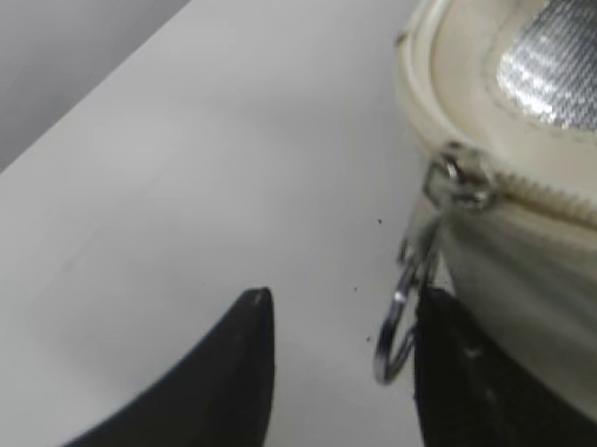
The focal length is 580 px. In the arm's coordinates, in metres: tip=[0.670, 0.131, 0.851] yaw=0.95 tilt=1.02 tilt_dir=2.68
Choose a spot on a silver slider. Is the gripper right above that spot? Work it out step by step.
Silver slider: pixel (462, 175)
Going straight down, the gripper lands at: (408, 438)
Error right in the picture ≈ 0.028 m
Error up in the picture ≈ 0.009 m
Picture right, in the arm's axes = (cos(yaw), sin(yaw)) = (cos(0.95), sin(0.95)) = (0.582, 0.813)
Picture up, in the arm's axes = (-sin(yaw), cos(yaw)) = (-0.813, 0.582)
Move = error right * picture right + error up * picture up = 0.028 * (0.582, 0.813) + 0.009 * (-0.813, 0.582) = (0.009, 0.028) m
New position = tip + move = (0.670, 0.131) + (0.009, 0.028) = (0.679, 0.159) m
Distance to move = sqrt(0.009^2 + 0.028^2) = 0.029 m
Lined up (within 0.02 m)? 0.029 >= 0.02, so no
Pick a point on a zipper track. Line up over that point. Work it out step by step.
Zipper track: pixel (591, 211)
Going straight down, the gripper lands at: (408, 438)
Error right in the picture ≈ 0.044 m
Error up in the picture ≈ -0.001 m
Picture right, in the arm's axes = (cos(yaw), sin(yaw)) = (cos(0.95), sin(0.95)) = (0.582, 0.813)
Picture up, in the arm's axes = (-sin(yaw), cos(yaw)) = (-0.813, 0.582)
Move = error right * picture right + error up * picture up = 0.044 * (0.582, 0.813) + (-0.001) * (-0.813, 0.582) = (0.026, 0.035) m
New position = tip + move = (0.670, 0.131) + (0.026, 0.035) = (0.696, 0.166) m
Distance to move = sqrt(0.026^2 + 0.035^2) = 0.044 m
Lined up before the move (within 0.02 m)? 0.044 >= 0.02, so no
